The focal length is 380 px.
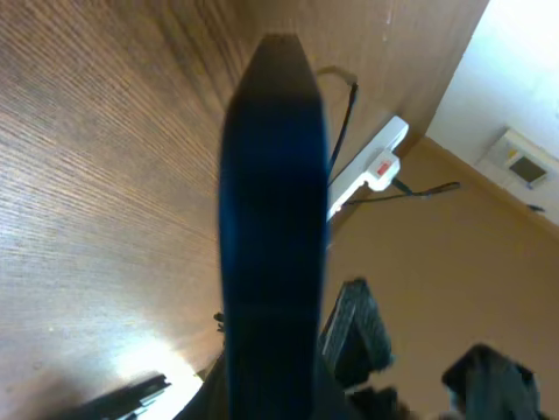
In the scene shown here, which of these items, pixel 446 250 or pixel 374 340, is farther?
pixel 446 250

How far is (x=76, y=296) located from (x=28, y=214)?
96mm

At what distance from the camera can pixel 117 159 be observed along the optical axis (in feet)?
0.62

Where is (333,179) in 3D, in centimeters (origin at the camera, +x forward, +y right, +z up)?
(55.8, 8.0, 4.5)

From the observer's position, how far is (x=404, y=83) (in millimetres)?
493

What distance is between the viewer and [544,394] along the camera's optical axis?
754mm

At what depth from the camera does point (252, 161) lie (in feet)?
0.16

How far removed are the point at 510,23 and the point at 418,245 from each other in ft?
1.65

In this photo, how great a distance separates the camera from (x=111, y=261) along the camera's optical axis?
25.1cm

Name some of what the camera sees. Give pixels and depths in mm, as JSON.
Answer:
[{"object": "phone", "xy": [274, 222], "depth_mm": 50}, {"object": "socket", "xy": [369, 173], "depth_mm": 547}]

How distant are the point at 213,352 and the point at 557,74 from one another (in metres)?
0.66

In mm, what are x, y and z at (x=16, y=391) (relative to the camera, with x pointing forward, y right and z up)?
(273, -192, -132)

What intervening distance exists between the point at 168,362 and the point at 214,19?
51.5 cm

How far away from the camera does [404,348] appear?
2.724 feet

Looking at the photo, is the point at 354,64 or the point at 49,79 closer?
the point at 49,79

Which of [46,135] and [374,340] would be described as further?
[374,340]

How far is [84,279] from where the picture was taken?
9.50 inches

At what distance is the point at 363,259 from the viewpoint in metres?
0.92
